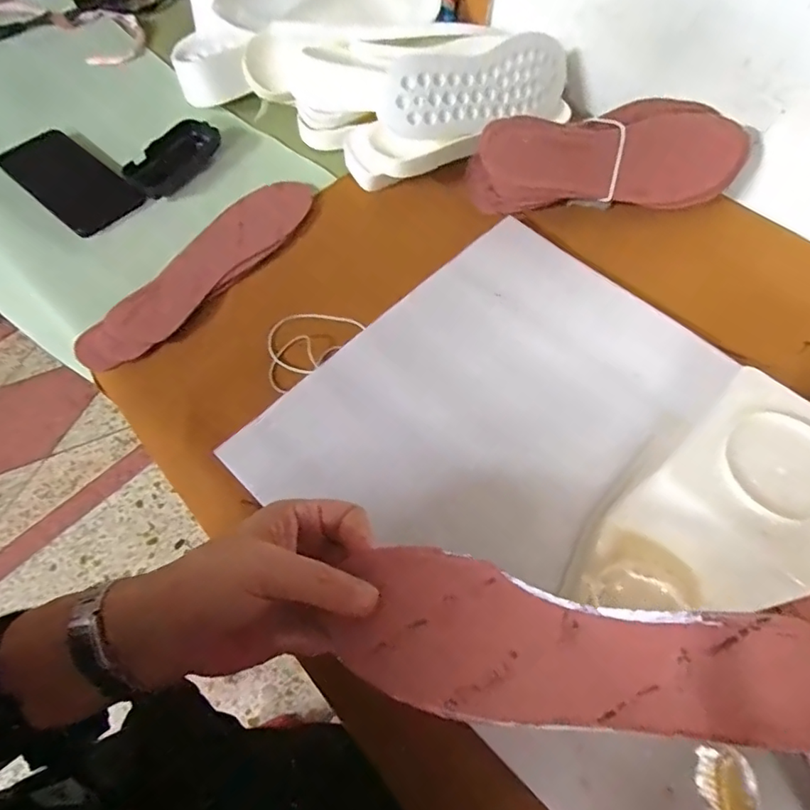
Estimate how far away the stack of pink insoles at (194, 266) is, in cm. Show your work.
Endpoints: (87, 367), (308, 185)
Real span: about 28.0 cm
Span in the image = sqrt((308 - 87)^2 + (367 - 185)^2) = 286 px
Focal length: about 540 px
Depth = focal length * real span / span in the image = 540 * 28.0 / 286 = 52.9 cm
